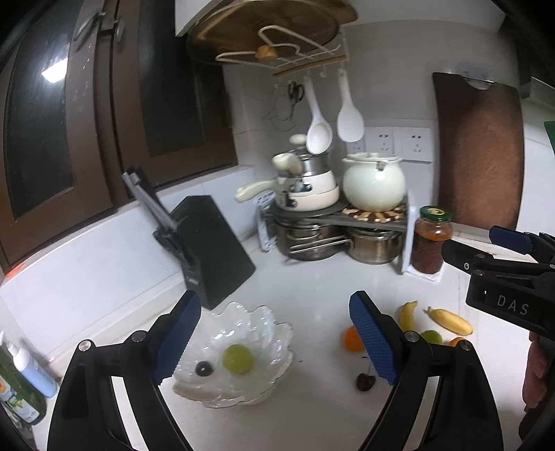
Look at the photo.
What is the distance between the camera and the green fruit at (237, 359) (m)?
0.272 m from the camera.
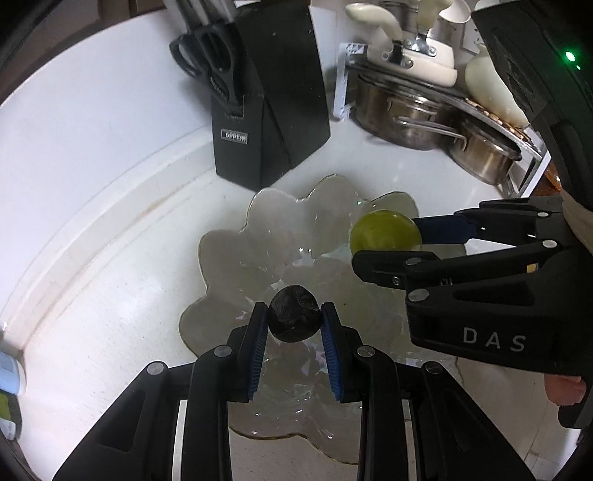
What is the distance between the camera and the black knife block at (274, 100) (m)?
0.190 m from the camera.
